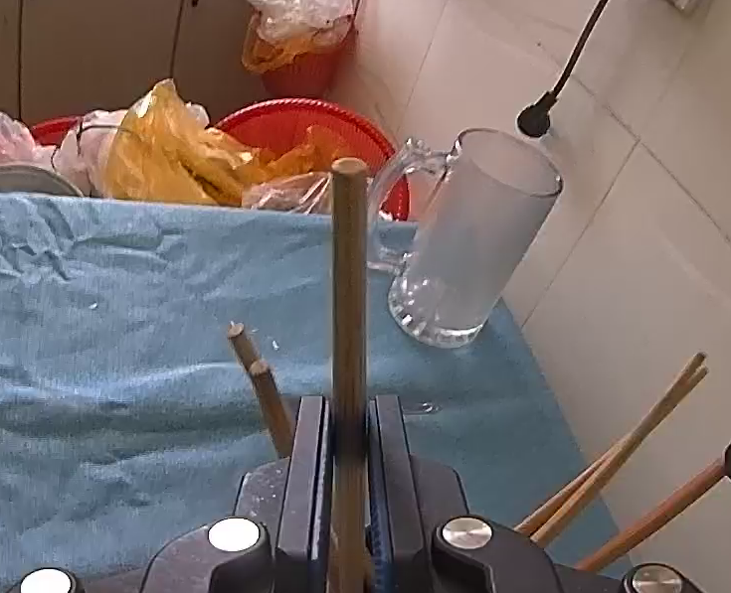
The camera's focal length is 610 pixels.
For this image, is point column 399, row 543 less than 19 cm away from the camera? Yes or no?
yes
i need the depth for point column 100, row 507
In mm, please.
Its depth is about 296 mm.
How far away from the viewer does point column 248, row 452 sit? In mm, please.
Approximately 349 mm.
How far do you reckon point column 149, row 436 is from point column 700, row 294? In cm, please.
Roughly 43.0 cm in a straight line.
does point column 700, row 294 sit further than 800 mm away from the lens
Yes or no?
no
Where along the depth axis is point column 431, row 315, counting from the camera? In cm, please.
Looks like 46.0 cm.
